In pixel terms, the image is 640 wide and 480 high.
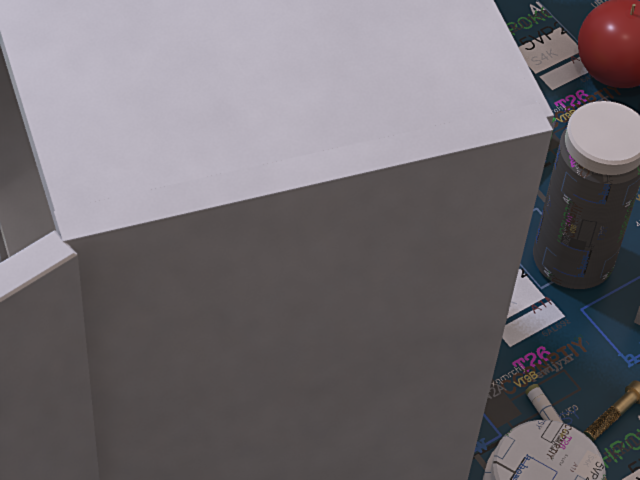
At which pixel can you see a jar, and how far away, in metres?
[589,195], 1.235 metres

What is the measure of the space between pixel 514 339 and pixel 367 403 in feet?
1.659

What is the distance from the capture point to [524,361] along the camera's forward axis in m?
1.289

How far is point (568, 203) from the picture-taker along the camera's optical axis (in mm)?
1253

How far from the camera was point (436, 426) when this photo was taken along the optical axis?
84.9 centimetres

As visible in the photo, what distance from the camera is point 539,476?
1099 millimetres

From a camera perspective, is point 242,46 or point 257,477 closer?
point 242,46

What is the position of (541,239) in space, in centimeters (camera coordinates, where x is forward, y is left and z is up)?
(131.1, -16.3, 0.0)

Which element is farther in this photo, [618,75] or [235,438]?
[618,75]

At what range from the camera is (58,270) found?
638mm

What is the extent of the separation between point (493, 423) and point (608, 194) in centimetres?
18.0

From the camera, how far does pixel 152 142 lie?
0.671m

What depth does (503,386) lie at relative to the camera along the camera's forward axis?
1.276 metres

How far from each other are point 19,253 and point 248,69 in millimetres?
122

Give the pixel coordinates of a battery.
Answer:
(542, 403)

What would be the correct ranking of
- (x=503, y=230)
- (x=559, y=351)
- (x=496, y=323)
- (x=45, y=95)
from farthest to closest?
(x=559, y=351) → (x=496, y=323) → (x=503, y=230) → (x=45, y=95)

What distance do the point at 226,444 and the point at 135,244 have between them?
169mm

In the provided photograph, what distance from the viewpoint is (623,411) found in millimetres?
1257

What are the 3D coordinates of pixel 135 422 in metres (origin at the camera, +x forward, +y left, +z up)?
(0.757, 0.078, -0.077)
